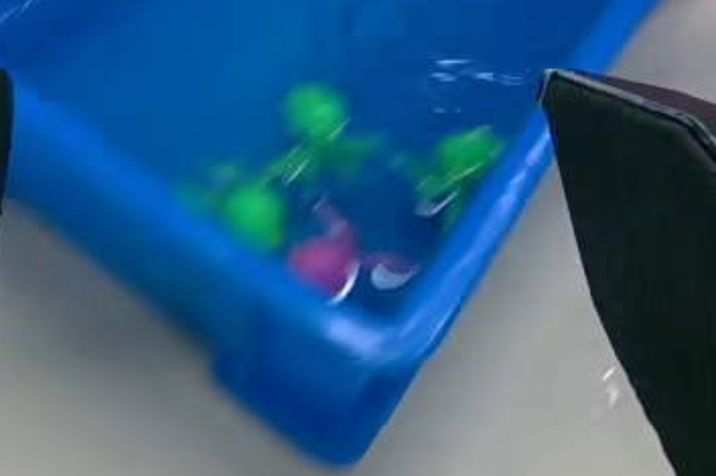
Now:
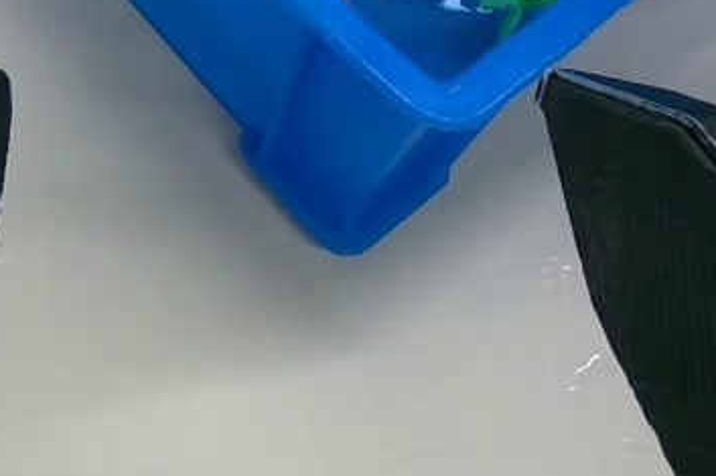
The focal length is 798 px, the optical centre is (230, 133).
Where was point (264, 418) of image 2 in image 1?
out of view
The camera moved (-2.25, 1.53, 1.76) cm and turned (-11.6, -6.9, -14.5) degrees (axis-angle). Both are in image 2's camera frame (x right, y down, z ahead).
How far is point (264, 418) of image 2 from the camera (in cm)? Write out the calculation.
In image 1: out of view, so can't triangulate
Depth by eye ≈ 19.8 cm
